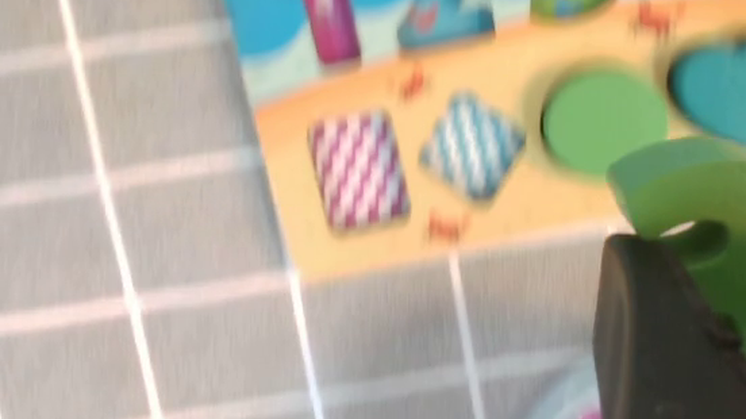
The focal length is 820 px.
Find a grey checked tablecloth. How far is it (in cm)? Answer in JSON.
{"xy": [122, 185], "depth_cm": 23.9}
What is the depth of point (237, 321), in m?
0.24
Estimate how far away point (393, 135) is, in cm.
23.4
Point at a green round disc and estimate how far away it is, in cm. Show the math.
Location: (600, 119)
Edges: (548, 150), (650, 86)
Size in pixels = √((650 − 548)² + (150 − 86)²) = 120 px
Real size ≈ 3.3 cm
Depth = focal length × real size ÷ size in pixels = 820 × 3.3 ÷ 120 = 22.6 cm
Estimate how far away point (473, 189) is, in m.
0.23
